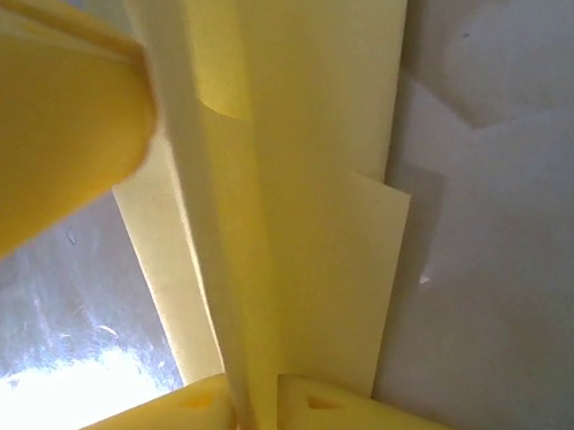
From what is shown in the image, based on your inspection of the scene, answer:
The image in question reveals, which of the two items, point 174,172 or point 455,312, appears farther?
point 174,172

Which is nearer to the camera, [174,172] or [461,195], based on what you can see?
[461,195]

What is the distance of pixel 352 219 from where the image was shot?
83mm

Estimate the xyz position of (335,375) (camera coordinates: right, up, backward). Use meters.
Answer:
(0.008, -0.027, -0.090)

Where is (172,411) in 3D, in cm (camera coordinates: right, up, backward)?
(-1.6, -2.8, -7.5)

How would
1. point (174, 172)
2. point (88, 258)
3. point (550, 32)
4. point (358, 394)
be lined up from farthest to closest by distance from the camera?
point (88, 258)
point (174, 172)
point (358, 394)
point (550, 32)

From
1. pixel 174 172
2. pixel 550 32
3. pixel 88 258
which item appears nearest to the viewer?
pixel 550 32

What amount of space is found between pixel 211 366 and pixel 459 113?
0.075 m

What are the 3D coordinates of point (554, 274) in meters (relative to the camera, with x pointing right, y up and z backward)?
(0.032, -0.007, -0.064)

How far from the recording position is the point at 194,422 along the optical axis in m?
0.072

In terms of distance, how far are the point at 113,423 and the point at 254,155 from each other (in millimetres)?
48

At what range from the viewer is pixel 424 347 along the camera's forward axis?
0.257 ft

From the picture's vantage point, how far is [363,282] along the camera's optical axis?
84 mm

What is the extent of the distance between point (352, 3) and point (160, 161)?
0.198 feet

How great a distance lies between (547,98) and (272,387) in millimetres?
64

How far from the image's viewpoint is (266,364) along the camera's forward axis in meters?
0.095

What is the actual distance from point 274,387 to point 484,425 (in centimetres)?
3.6

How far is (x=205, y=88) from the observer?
0.100 m

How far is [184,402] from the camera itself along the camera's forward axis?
0.079 m

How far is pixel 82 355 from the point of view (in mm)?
171

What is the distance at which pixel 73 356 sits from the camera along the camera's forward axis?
0.580 feet

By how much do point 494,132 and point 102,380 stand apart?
141 millimetres

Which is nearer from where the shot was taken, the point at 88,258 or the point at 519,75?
the point at 519,75
